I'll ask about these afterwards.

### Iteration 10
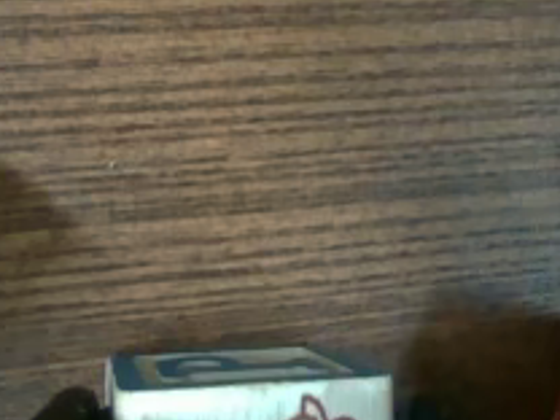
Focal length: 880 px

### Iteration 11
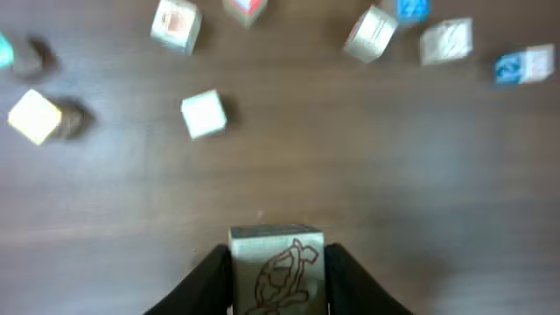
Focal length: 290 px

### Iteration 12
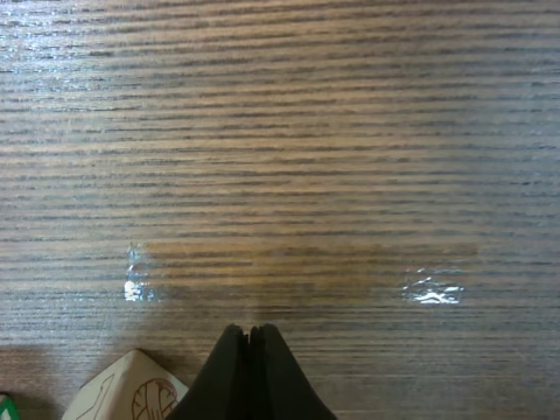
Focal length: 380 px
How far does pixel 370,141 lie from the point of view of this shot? 9.1 cm.
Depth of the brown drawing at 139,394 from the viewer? 10.0 cm.
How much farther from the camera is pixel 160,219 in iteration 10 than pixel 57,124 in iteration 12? 4.0 cm.
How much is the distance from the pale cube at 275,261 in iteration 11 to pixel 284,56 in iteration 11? 23.9 cm.
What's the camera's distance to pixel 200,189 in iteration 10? 12.7 cm.
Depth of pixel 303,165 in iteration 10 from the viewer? 13.1 cm.
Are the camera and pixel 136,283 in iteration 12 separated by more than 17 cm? No.
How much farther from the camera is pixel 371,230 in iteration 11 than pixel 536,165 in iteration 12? 21.5 cm.
